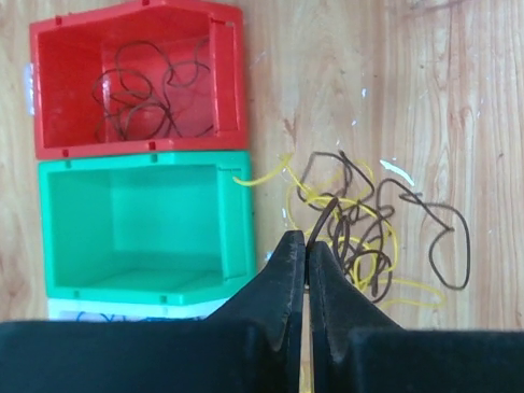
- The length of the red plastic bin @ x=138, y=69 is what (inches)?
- 7.2 inches
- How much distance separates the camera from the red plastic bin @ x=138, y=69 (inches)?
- 17.9 inches
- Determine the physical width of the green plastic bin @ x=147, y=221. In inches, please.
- 4.7 inches
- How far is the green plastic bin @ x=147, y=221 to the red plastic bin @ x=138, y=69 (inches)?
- 5.9 inches
